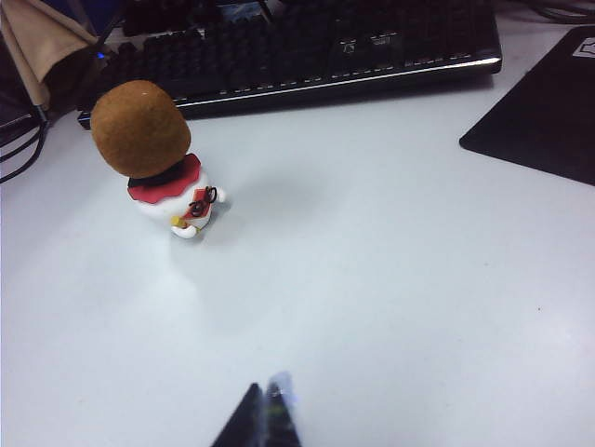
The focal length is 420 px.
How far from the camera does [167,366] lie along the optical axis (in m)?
0.237

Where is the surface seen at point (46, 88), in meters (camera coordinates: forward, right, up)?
(0.495, -0.300, 0.155)

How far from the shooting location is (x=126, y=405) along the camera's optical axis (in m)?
0.225

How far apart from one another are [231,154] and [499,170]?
8.64 inches

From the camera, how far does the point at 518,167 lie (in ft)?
0.946

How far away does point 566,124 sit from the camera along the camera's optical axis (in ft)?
1.006

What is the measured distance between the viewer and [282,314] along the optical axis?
0.245 m

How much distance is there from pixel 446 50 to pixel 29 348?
37.4 centimetres

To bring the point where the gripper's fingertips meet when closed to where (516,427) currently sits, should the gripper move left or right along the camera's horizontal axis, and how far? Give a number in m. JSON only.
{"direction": "right", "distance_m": 0.099}

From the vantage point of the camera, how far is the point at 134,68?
48.4 centimetres

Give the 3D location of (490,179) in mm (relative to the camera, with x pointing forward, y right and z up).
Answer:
(286, 126, 29)

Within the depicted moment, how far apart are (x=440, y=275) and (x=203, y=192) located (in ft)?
0.536

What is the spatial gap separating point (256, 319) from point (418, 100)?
0.804 feet

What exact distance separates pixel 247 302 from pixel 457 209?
0.146m

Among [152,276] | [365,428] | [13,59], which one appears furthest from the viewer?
[13,59]

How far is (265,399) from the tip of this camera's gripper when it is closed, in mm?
127

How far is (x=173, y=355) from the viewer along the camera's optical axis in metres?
0.242

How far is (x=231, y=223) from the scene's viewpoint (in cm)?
31.2

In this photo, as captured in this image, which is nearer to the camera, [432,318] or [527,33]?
[432,318]

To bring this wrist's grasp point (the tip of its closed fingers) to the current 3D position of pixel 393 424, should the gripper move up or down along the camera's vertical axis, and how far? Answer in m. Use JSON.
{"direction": "down", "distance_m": 0.053}

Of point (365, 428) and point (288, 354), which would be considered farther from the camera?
point (288, 354)

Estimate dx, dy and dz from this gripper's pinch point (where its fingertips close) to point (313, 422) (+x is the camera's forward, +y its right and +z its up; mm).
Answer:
(103, 14, -56)

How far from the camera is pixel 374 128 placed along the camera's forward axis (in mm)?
359

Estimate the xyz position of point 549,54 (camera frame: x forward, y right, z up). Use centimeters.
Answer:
(37.9, 22.1, 15.0)

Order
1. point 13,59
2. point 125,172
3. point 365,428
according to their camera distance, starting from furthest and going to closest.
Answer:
point 13,59 > point 125,172 > point 365,428

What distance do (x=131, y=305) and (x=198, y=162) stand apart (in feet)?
0.344
